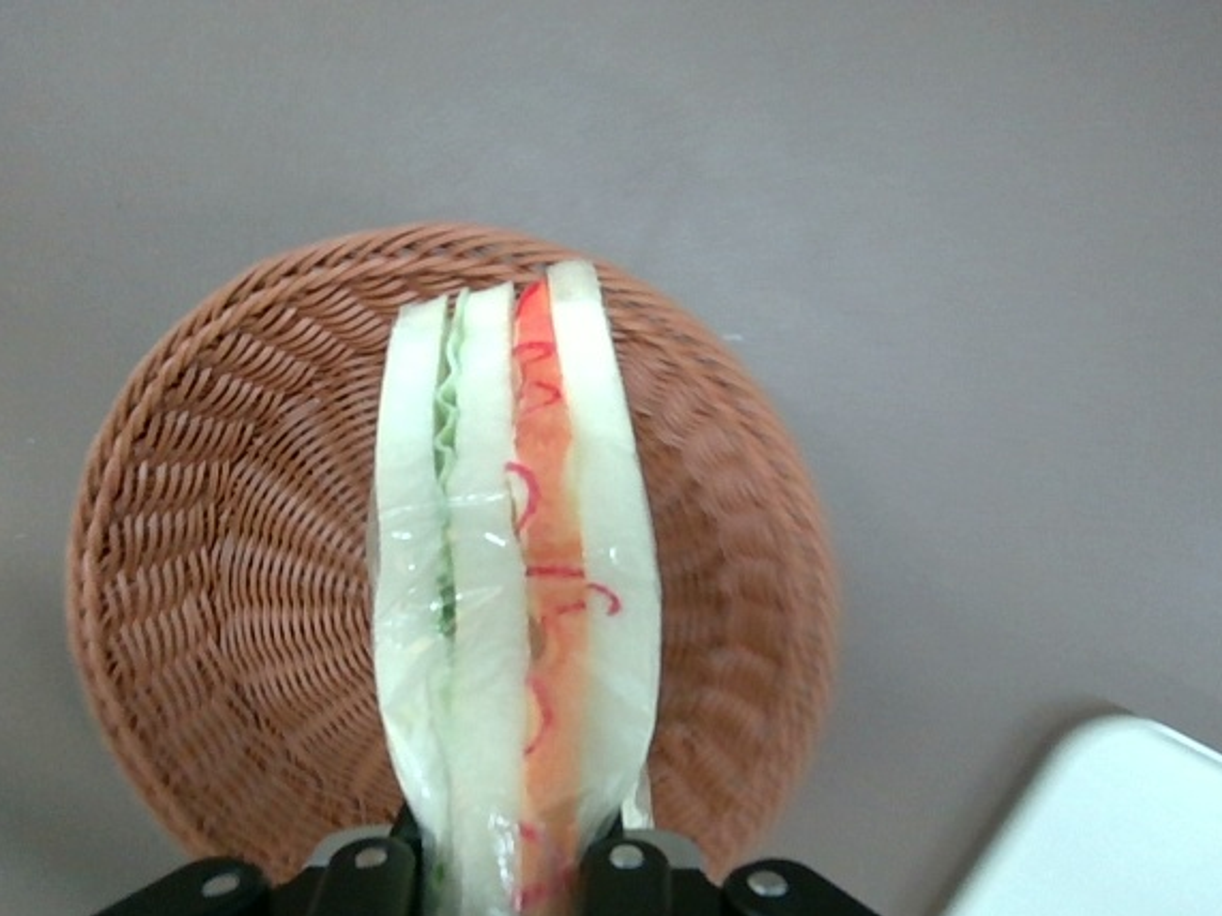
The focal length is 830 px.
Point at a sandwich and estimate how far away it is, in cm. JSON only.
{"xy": [516, 643], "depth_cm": 13.7}
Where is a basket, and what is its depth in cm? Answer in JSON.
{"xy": [217, 578], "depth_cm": 35.9}
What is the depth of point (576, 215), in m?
0.335
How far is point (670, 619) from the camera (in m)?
0.350
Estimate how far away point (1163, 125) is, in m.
0.319
